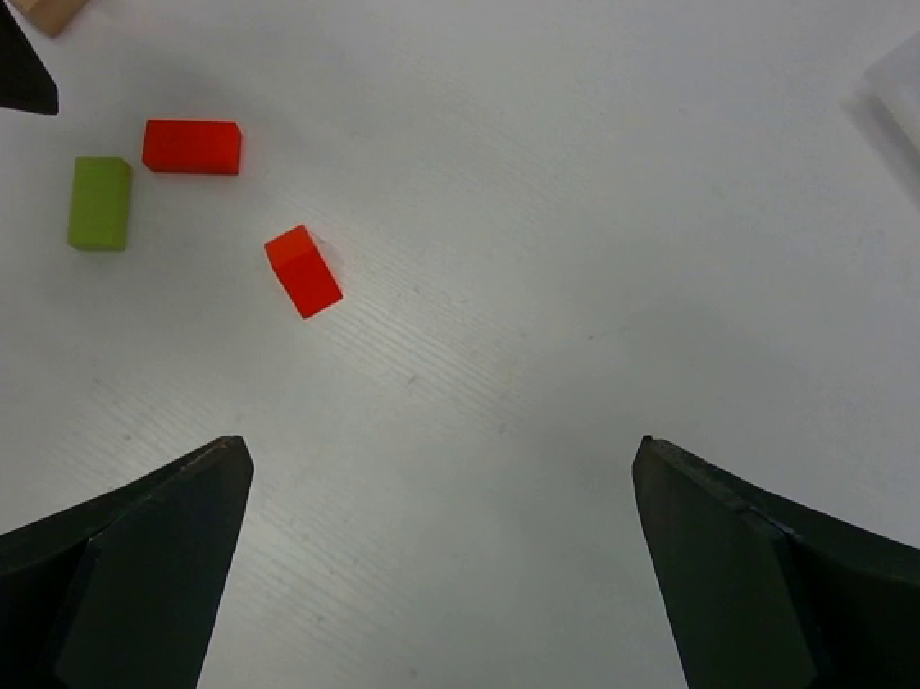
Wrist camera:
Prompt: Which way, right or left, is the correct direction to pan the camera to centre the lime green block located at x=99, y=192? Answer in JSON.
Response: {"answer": "left"}

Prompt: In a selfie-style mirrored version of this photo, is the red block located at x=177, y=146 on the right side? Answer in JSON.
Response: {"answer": "yes"}

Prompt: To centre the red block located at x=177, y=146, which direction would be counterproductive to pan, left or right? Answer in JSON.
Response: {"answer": "right"}

